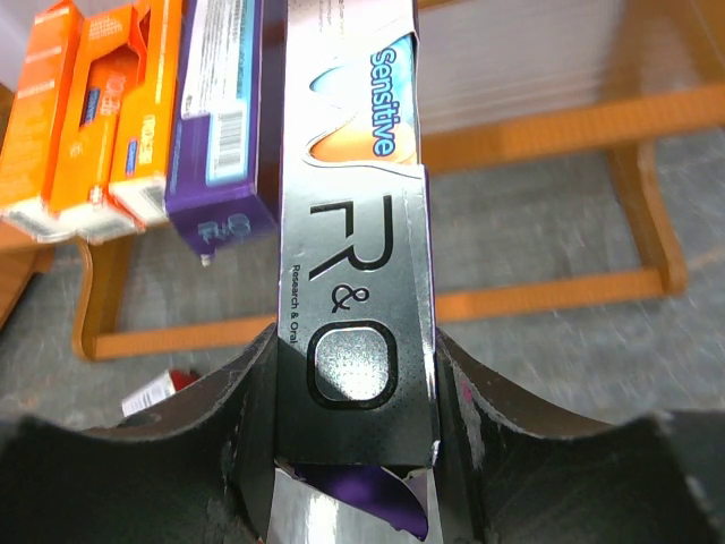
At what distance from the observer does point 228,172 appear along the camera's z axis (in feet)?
0.677

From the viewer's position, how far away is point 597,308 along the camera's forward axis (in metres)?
0.336

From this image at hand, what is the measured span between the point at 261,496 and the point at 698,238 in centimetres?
37.9

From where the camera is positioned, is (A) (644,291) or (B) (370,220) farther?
(A) (644,291)

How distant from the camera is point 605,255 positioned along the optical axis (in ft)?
1.145

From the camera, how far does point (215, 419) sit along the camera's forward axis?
7.4 centimetres

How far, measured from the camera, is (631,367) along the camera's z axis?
316mm

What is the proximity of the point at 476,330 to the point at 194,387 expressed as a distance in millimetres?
289

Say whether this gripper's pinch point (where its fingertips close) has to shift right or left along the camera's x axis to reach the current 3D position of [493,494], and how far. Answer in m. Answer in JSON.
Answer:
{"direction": "right", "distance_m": 0.023}

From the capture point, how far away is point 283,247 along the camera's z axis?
136 mm

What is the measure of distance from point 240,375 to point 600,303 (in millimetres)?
319

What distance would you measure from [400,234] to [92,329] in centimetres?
37.9

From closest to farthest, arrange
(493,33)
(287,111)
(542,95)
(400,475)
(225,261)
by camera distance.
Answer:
(400,475) < (287,111) < (493,33) < (542,95) < (225,261)

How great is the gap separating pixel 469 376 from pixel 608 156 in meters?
0.356

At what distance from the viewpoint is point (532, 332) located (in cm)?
34.1

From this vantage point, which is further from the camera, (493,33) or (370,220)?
(493,33)

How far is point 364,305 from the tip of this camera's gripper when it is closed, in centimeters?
2.7

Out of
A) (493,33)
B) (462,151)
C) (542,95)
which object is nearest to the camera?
(462,151)

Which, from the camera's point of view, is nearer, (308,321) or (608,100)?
(308,321)

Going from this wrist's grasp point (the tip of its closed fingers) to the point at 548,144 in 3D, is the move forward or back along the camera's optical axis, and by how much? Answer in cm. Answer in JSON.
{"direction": "forward", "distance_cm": 7.4}

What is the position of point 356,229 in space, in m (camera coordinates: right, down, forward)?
(-0.001, -0.013, 0.132)

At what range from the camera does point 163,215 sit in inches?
9.54

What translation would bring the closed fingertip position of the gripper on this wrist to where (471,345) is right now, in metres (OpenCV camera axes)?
(0.089, 0.036, 0.199)

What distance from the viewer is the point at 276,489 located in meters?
0.339

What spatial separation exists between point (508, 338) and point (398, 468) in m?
0.255

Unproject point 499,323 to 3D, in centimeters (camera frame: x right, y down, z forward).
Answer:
(10.9, 4.0, 34.9)

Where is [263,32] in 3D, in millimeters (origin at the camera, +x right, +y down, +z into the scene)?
(-53, -132, 240)
